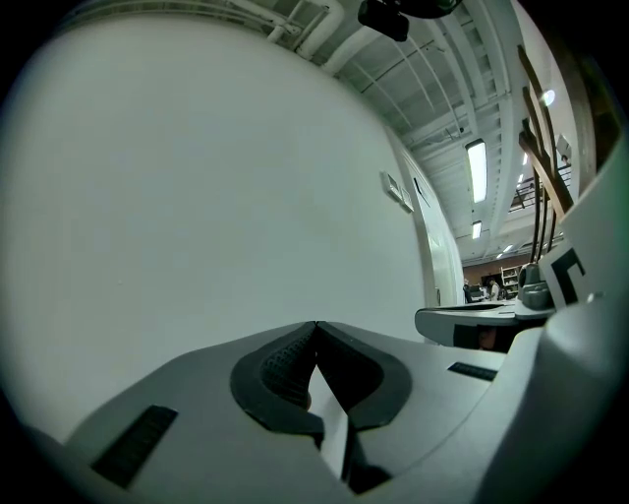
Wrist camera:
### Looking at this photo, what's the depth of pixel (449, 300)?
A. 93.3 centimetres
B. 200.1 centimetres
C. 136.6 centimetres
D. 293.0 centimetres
A

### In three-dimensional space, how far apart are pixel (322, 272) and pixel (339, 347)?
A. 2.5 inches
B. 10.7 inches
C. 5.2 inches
C

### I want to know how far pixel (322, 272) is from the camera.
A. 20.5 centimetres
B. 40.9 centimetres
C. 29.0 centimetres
A

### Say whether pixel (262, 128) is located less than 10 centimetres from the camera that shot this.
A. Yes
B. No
B

